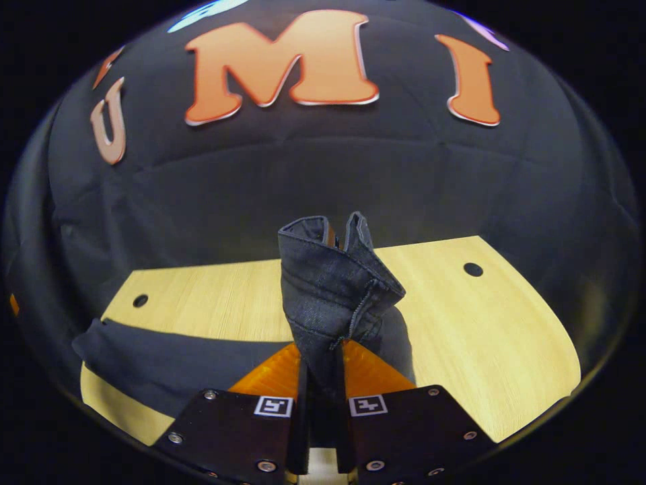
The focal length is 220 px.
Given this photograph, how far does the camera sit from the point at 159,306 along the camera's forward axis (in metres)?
0.404

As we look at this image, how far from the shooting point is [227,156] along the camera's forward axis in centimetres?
35.8

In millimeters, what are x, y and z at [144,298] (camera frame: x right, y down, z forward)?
(-497, 172, 428)

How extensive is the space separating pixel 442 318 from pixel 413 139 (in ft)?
1.306

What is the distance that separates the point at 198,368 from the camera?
251mm

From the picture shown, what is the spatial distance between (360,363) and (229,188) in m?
0.426

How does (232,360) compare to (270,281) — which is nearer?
(232,360)

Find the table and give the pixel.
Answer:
(490, 337)

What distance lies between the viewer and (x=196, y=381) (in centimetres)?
22.5

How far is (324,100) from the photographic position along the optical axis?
0.987ft

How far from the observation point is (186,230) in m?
0.460

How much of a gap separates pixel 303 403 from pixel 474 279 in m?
0.511

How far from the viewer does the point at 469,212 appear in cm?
50.0

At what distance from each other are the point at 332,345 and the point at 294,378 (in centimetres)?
3.7

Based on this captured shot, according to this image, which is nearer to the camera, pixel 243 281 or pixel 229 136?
pixel 229 136

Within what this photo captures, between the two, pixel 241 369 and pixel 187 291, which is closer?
pixel 241 369

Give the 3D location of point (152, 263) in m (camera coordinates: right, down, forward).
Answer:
(-0.542, 0.073, 0.526)

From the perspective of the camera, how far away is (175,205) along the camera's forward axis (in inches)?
16.24
